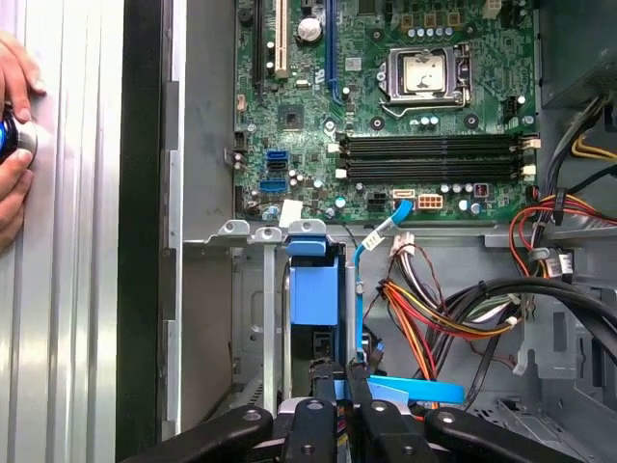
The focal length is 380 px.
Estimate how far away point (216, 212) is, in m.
0.285
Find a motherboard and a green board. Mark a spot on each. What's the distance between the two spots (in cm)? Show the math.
Motherboard: at (373, 103), depth ≈ 31.8 cm
Green board: at (502, 52), depth ≈ 30.8 cm
Difference in the image plane ≈ 11.1 cm
Depth difference = 31.8 - 30.8 = 1.0 cm
Straight-line distance = √(difference in the image plane² + depth difference²) = √(11.1² + 1.0²) = 11.1 cm
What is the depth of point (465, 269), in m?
0.314
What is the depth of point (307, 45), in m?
0.326
